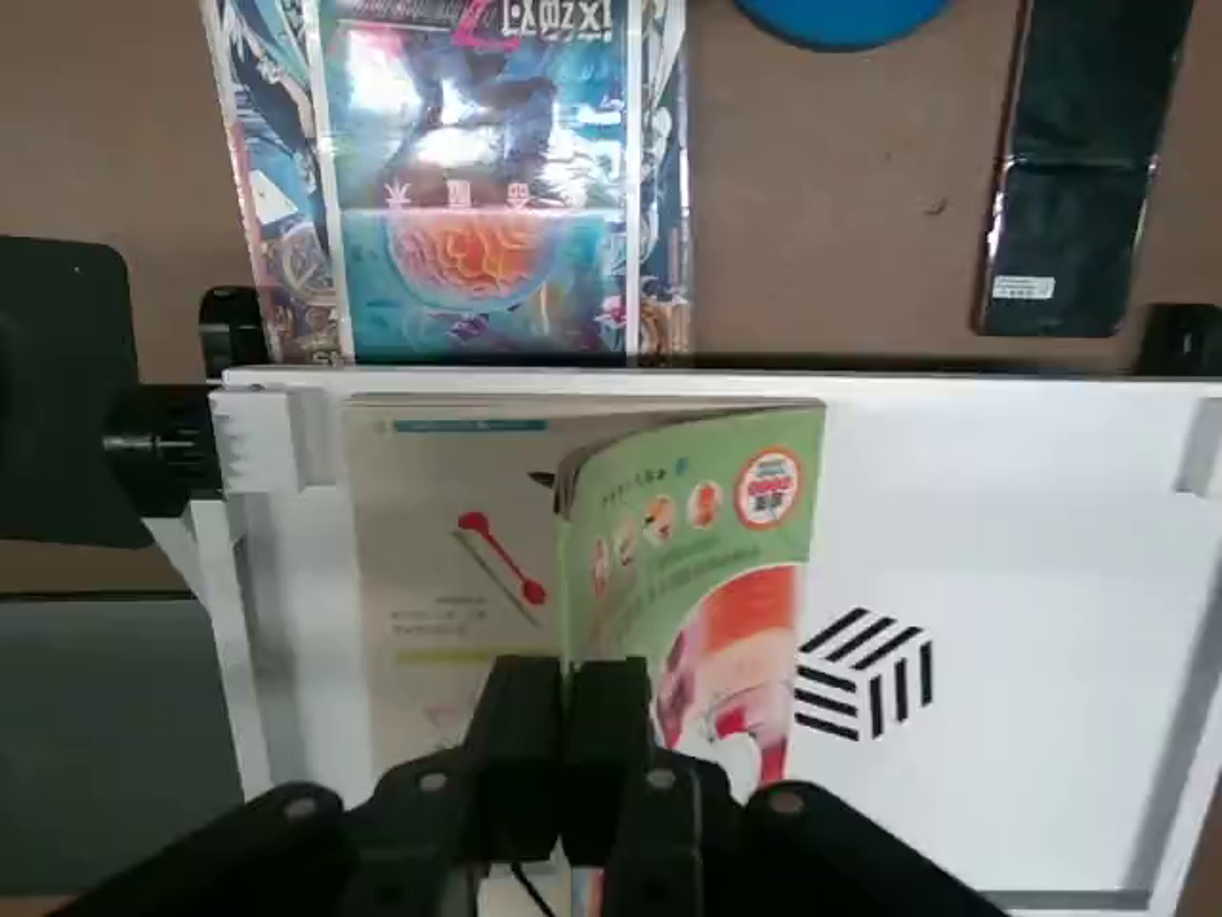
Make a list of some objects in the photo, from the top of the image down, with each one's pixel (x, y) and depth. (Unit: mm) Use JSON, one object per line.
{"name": "black plastic package", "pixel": [1093, 88], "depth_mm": 343}
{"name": "blue plastic snack bag", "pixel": [474, 153], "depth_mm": 327}
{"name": "black plastic bracket", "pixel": [230, 321], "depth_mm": 340}
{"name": "black plastic bracket", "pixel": [1180, 341], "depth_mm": 363}
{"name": "black plastic bracket", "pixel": [159, 442], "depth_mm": 251}
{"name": "white plastic tray", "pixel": [1056, 545], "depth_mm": 294}
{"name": "gray flat panel", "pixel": [115, 742], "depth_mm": 441}

